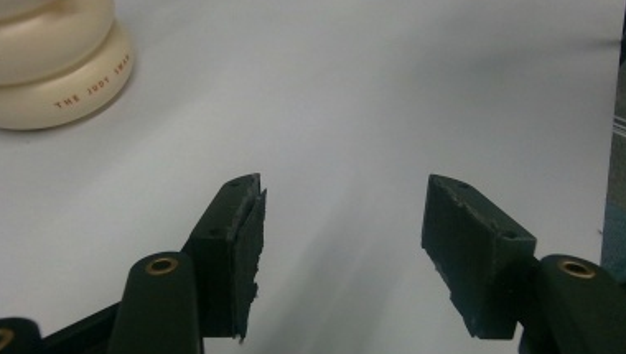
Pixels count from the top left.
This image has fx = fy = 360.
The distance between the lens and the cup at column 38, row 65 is 6.9 inches.
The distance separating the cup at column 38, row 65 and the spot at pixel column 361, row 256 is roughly 7.3 inches.
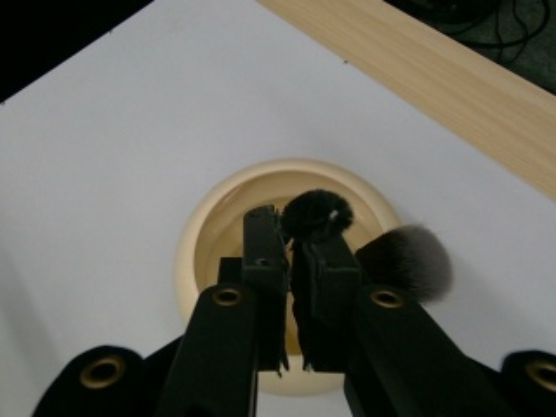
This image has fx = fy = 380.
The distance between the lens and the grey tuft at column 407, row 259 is 5.0 inches.
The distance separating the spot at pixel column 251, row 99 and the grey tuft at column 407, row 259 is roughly 8.9 inches.
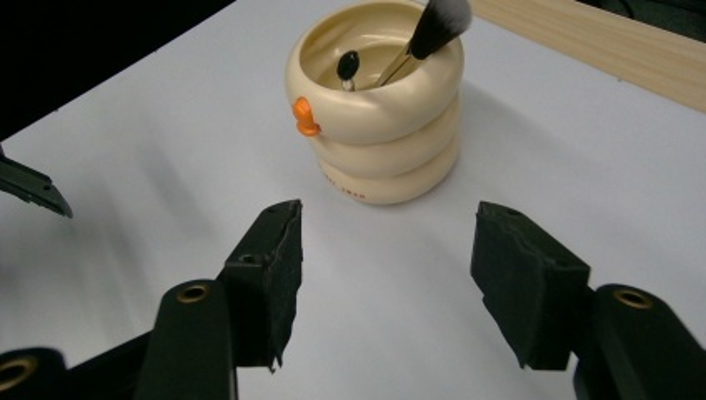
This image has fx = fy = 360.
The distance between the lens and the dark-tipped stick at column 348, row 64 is 5.6 inches.
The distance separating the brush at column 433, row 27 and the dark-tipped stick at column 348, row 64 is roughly 2.2 inches.
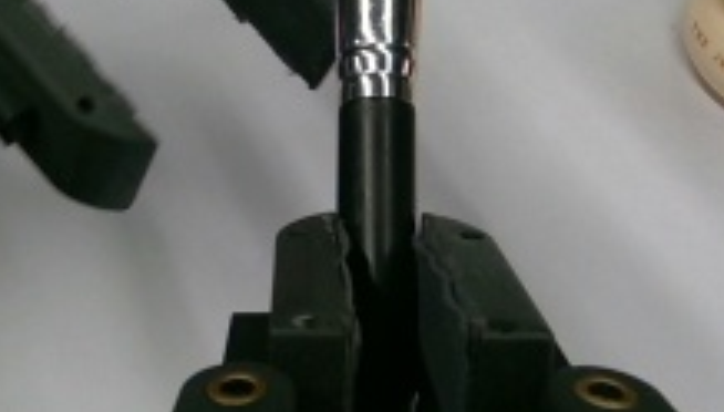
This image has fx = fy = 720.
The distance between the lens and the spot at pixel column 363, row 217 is 3.6 inches.
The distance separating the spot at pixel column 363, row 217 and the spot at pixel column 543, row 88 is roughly 8.6 inches.
